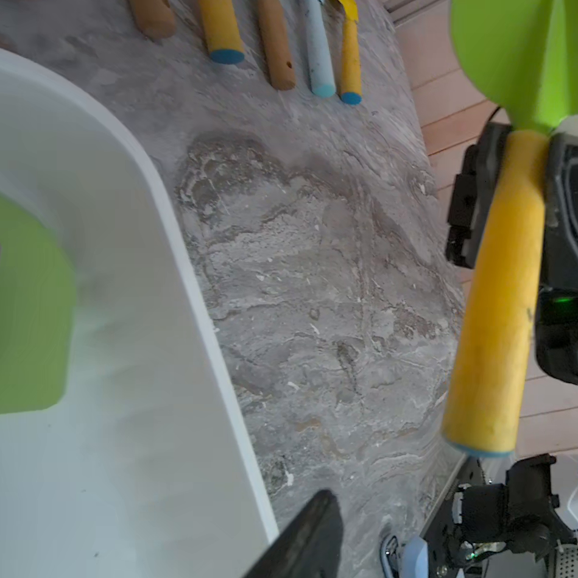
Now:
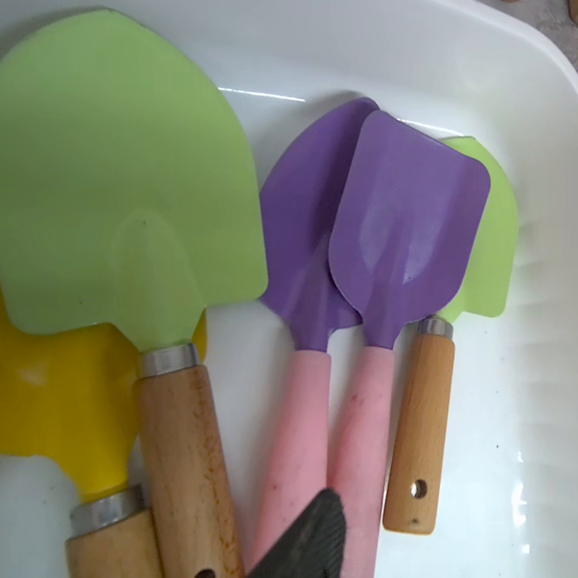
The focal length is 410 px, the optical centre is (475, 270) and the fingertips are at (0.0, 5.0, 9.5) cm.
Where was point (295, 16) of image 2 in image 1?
out of view
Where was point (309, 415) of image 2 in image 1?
out of view
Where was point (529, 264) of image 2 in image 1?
[98, 328]
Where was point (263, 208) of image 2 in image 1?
out of view
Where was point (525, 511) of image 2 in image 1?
out of view
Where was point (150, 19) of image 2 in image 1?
out of view
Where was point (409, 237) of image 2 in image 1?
out of view
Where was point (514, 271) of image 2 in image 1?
[76, 342]
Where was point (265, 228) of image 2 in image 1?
out of view
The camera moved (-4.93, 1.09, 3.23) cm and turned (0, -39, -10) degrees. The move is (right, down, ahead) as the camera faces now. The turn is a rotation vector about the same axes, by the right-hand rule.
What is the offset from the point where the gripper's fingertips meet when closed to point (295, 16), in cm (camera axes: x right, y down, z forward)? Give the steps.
Match in image 1: out of view, so can't triangulate
Estimated depth: about 15.1 cm
Right of the camera: about -6.6 cm
Down from the camera: about -8.8 cm
Offset = (right, down, depth) - fingertips = (-6.6, -8.8, 15.1) - (0.0, 5.0, 9.5) = (-6.6, -13.8, 5.6) cm
Would closing now pinch that exact spot? no
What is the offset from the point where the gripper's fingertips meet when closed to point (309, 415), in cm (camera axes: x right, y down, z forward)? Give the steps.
Match in image 1: out of view, so can't triangulate
Estimated depth: about 16.0 cm
Right of the camera: about -6.5 cm
Down from the camera: about 5.3 cm
Offset = (right, down, depth) - fingertips = (-6.5, 5.3, 16.0) - (0.0, 5.0, 9.5) = (-6.5, 0.3, 6.5) cm
Would closing now pinch that exact spot? no
